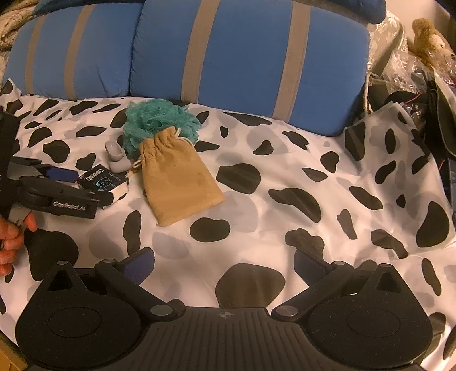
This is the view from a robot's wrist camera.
(1) With the camera held level facing south, which way from centre lies the teal loofah, west or east?
Options: east | west
Solution: east
(2) Which half of the picture (left or right) would you mask so that the teal loofah stays visible?
Options: right | left
Solution: right
